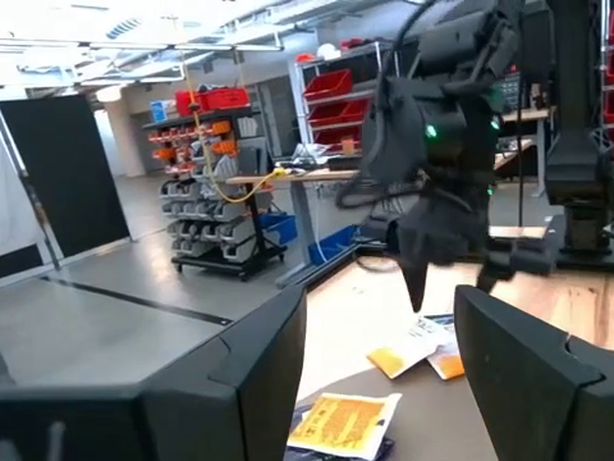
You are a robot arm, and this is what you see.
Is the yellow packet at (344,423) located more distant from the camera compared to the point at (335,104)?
nope

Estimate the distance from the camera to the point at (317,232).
11.6 ft

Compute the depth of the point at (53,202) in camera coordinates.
13.4 ft

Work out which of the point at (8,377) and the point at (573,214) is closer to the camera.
the point at (573,214)

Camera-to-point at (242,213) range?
10.2 ft

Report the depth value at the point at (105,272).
13.4 ft

